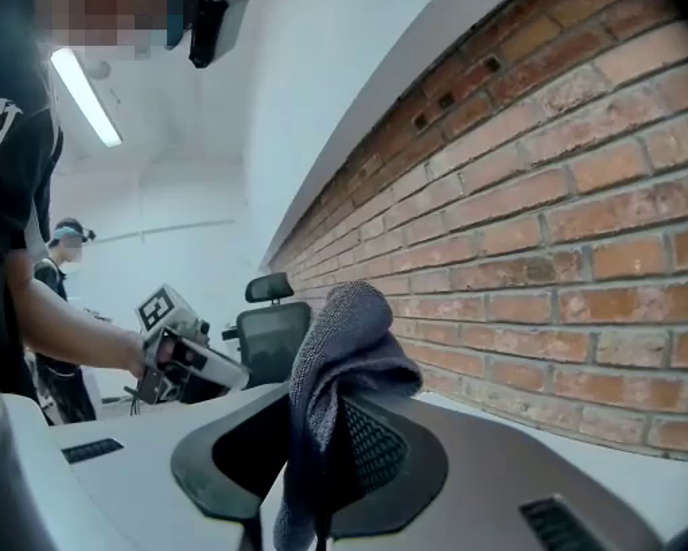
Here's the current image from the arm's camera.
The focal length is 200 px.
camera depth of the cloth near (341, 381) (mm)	88
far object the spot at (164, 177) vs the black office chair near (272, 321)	spot at (164, 177)
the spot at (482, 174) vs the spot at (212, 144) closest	spot at (482, 174)
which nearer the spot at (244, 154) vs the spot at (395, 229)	spot at (395, 229)
